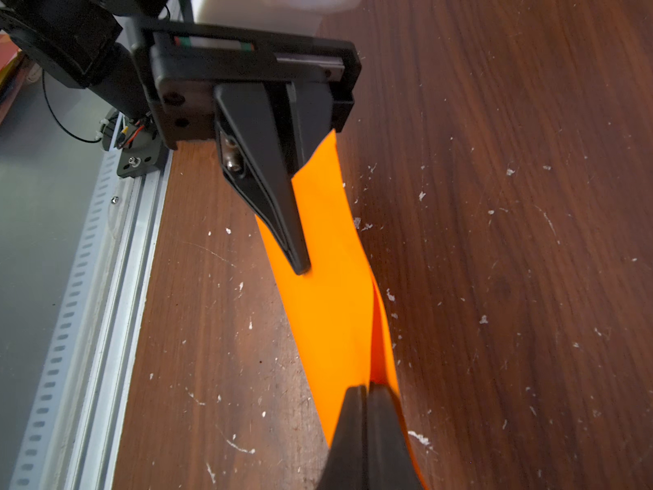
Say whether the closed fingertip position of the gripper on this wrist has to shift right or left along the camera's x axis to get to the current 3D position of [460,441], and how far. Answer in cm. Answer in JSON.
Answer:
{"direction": "right", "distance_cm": 7.1}

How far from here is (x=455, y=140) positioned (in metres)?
0.218

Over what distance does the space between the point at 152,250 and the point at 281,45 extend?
0.270 metres

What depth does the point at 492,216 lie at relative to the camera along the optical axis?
18.9 centimetres

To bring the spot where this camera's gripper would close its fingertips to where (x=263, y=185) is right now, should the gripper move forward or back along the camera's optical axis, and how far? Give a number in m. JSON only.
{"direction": "forward", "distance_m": 0.031}

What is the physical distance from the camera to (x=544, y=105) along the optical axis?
7.78 inches

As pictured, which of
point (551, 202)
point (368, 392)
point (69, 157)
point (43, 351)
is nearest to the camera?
point (368, 392)

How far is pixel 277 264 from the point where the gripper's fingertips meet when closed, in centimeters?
8.4

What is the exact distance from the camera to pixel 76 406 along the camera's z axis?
0.296 metres

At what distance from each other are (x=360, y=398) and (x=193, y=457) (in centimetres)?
21.3

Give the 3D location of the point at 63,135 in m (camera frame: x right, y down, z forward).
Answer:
(-0.426, -0.167, 0.497)

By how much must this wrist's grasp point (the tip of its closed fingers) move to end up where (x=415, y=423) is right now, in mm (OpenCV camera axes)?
(47, 55, 76)

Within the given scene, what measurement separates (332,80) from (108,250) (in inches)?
13.52

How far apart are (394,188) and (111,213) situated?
1.180 feet

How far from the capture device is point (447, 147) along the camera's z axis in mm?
219

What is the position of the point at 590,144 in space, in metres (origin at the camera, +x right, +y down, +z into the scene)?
(0.187, -0.067, 0.177)

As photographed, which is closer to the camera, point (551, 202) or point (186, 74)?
point (186, 74)

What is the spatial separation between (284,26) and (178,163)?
0.857ft

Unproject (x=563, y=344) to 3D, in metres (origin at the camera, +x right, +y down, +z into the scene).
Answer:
(0.143, 0.056, 0.151)

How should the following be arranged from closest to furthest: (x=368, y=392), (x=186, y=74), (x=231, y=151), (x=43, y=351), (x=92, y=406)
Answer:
(x=368, y=392)
(x=186, y=74)
(x=231, y=151)
(x=92, y=406)
(x=43, y=351)

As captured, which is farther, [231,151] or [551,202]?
[551,202]

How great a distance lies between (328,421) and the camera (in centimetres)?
11.9

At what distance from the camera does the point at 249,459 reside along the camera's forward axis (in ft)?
0.677

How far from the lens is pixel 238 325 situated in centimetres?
24.6

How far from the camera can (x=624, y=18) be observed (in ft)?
0.634

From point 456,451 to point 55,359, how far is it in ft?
1.332

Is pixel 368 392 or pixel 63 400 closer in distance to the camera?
pixel 368 392
